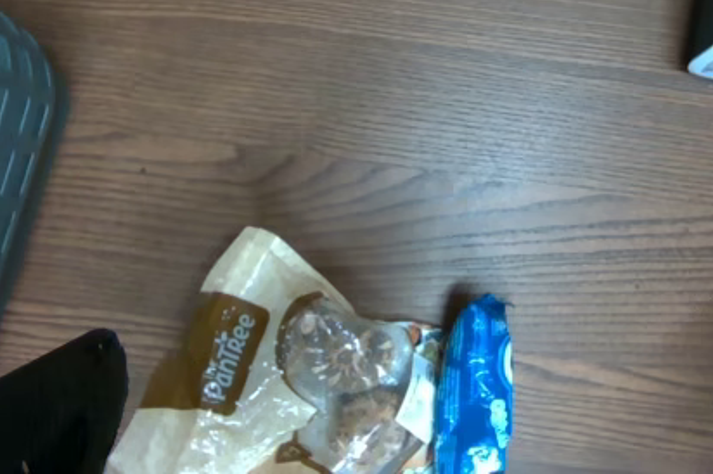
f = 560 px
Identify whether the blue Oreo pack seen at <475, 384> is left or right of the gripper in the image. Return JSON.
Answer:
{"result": "right"}
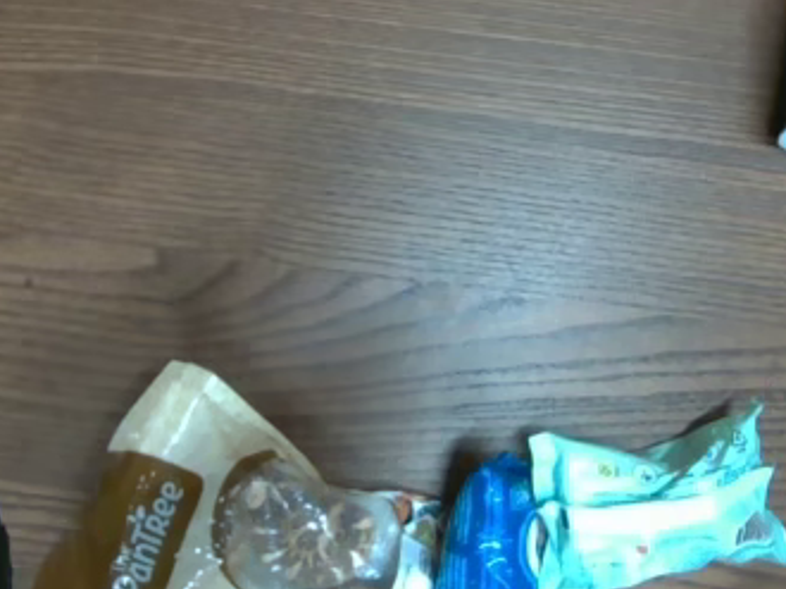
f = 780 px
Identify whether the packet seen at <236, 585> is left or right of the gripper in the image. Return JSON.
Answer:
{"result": "left"}
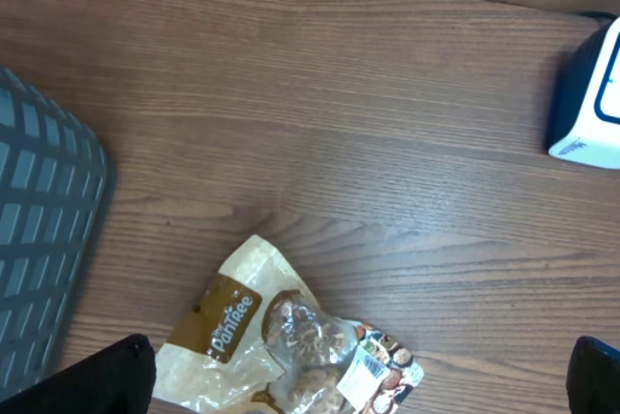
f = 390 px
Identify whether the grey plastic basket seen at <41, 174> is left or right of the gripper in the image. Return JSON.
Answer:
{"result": "left"}
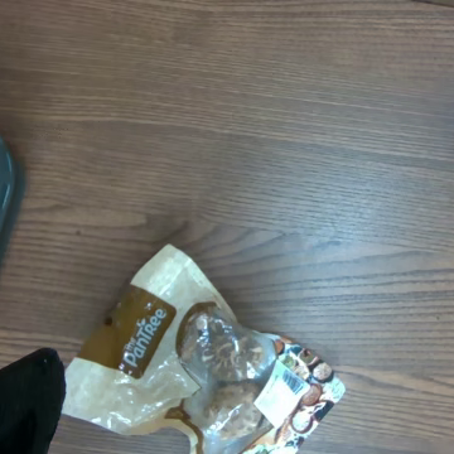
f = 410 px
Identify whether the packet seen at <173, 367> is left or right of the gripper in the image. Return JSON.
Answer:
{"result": "left"}
